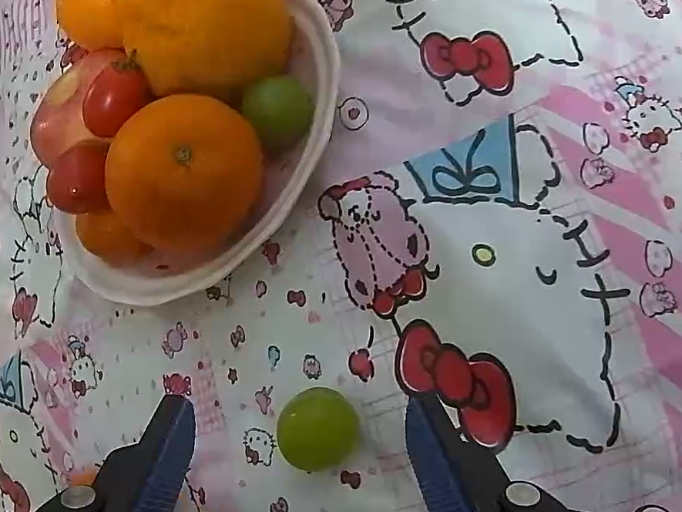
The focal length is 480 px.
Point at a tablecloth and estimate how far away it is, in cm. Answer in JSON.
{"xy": [627, 157], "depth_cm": 14.6}
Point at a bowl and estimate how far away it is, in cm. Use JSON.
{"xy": [311, 134], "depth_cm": 20.2}
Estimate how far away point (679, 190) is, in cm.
13.2
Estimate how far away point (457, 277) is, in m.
0.175
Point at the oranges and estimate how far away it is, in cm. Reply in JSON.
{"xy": [184, 173], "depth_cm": 17.2}
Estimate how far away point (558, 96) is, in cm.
16.4
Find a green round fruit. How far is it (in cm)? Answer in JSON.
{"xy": [317, 429], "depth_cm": 17.6}
